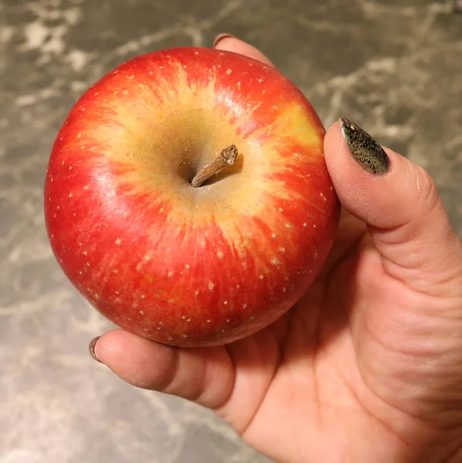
estimated depth of the apple stem - 0.207 metres.
sensor-to-apple at pixel 190,195 distance - 0.206 metres.
depth of the spot at 272,92 - 0.209 metres.
the apple stem at pixel 216,165 / the apple at pixel 190,195 distance - 0.011 metres.
the spot at 248,356–the spot at 123,97 distance - 0.101 metres.
range the spot at 338,305 to the spot at 272,92 - 0.089 metres.
